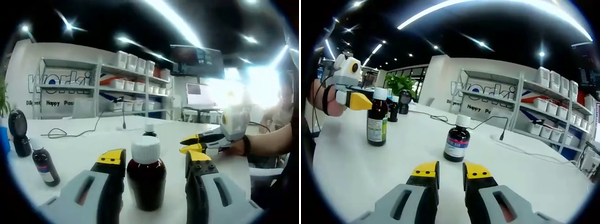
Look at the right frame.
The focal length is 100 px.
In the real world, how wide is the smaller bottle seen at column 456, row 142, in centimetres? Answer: My estimate is 4.6 cm.
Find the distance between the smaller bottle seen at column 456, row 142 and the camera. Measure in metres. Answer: The camera is 0.187 m from the smaller bottle seen at column 456, row 142.
